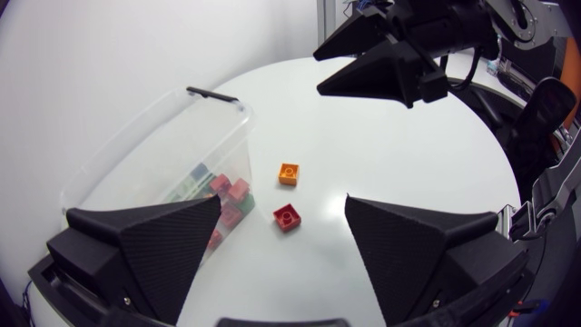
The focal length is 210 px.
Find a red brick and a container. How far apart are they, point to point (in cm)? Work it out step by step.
Red brick: pixel (288, 216), depth ~ 30.9 cm
Container: pixel (172, 136), depth ~ 31.9 cm
Offset across the image ~ 23.5 cm
Depth offset = 31.9 - 30.9 = 1.0 cm
Distance = sqrt(offset across the image**2 + depth offset**2) = sqrt(23.5**2 + 1.0**2) = 23.5 cm
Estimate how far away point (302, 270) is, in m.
0.256
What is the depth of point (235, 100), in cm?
24.3
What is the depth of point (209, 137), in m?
0.317
